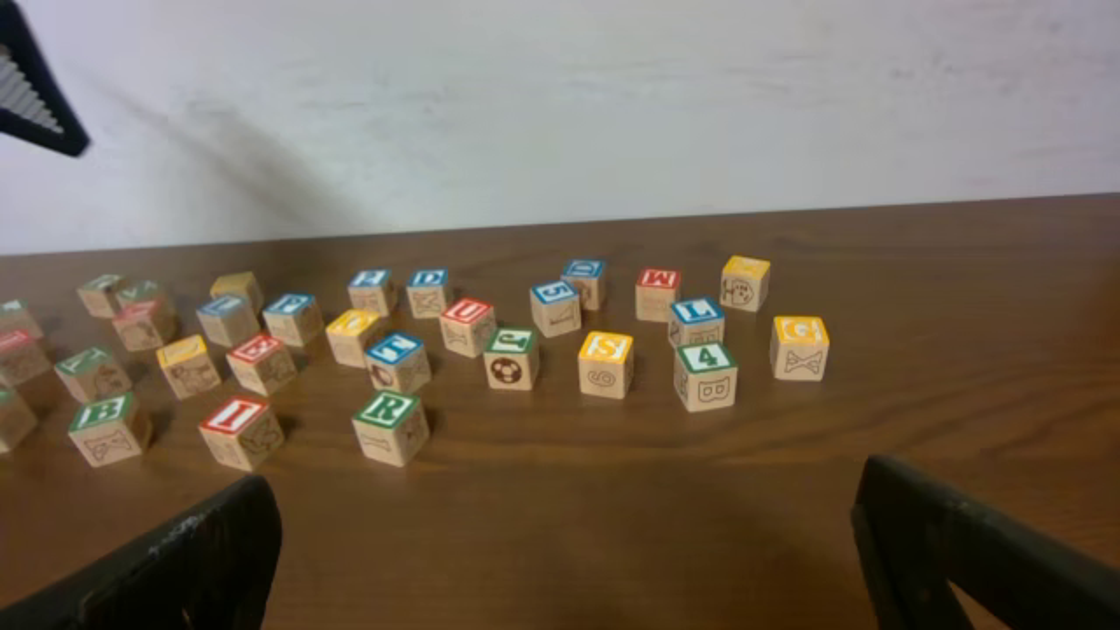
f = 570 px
In a left-right mirrored copy of the photo, which side of the block at (391, 422) is the cube at (608, 347) on, left or right?
a) right b) left
b
After img = np.flipud(img), which side of the block at (391, 422) is the cube at (608, 347) on, left or right?
a) left b) right
b
